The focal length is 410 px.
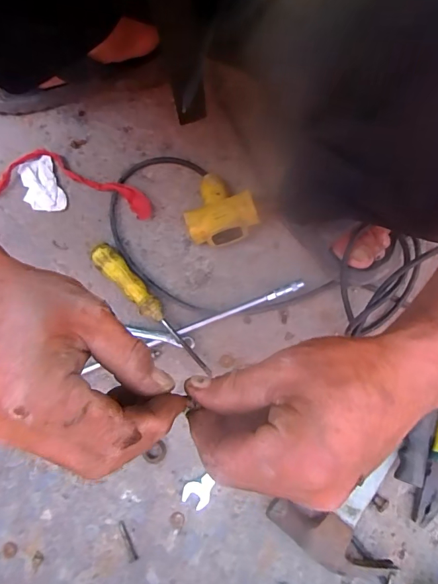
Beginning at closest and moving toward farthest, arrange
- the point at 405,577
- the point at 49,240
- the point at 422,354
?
the point at 422,354 → the point at 405,577 → the point at 49,240

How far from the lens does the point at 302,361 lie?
21.1 cm

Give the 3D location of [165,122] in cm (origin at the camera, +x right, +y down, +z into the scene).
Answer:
(-7.2, -22.9, 54.9)

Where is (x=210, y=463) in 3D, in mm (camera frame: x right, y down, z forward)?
(-4, 84, 200)

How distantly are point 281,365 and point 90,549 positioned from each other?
1.174 ft

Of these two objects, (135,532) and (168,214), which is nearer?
(135,532)

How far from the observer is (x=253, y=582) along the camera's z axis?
0.42m

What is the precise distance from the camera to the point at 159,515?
435mm

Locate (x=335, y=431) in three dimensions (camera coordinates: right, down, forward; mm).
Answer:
(53, 64, 187)

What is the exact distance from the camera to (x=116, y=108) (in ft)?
1.82

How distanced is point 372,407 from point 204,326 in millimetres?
303

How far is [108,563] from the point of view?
1.392 feet

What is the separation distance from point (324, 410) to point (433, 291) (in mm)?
109

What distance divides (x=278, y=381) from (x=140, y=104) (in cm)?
47.4

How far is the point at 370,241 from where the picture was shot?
1.554 feet

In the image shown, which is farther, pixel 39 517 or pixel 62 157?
pixel 62 157

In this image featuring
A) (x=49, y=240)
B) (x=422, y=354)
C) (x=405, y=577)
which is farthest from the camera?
(x=49, y=240)

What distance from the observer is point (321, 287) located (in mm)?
495

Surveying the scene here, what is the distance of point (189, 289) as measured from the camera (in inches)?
19.68

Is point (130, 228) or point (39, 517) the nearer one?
point (39, 517)

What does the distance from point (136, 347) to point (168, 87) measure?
0.45m

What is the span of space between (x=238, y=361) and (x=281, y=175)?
0.24 metres

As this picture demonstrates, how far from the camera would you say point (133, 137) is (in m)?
0.55
